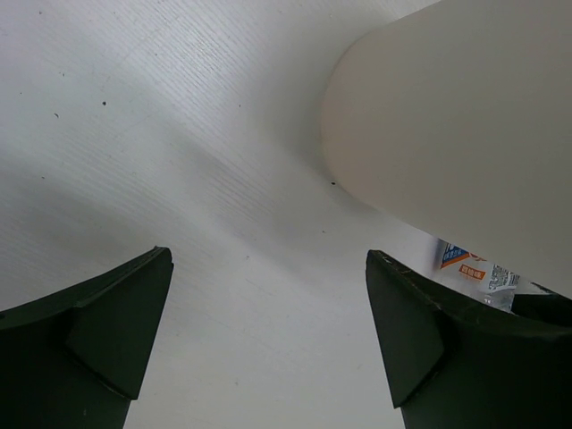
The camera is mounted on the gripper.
Let me know how far beyond the spot at 424,61 the spot at 214,17 sits along the viewing direction. (Unit: cm) Format: JSON
Answer:
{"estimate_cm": 5.1}
Give the depth of the spot at 389,97 relative to the camera. (Unit: cm) Format: JSON
Answer:
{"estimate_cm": 21.0}
Given the spot at 423,241 and the spot at 434,201, return the one farther from the camera. Format: JSON
Answer:
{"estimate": "spot at 423,241"}
is the spot at 256,182 further away than 10 centimeters from cam
Format: JSON
Answer:
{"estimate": true}
